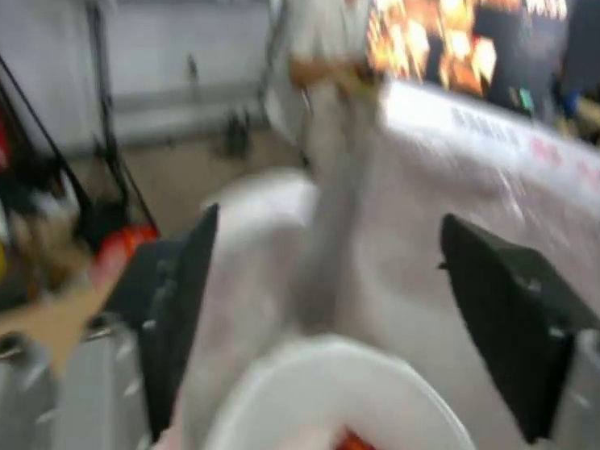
Question: Is pixel (531, 139) less than 0.18m from the camera?
(A) Yes
(B) No
Answer: B

Question: From where this photo was taken, how far away is pixel (79, 233)?
(A) 2.7m
(B) 3.8m
(C) 1.8m
(D) 5.5m
Answer: C

Question: What's the distance from my viewpoint to pixel (131, 156)?
(A) 2.0m
(B) 2.8m
Answer: B

Question: I'd like to know which is nearer the camera: pixel (338, 106) or pixel (252, 71).
(A) pixel (338, 106)
(B) pixel (252, 71)
Answer: A

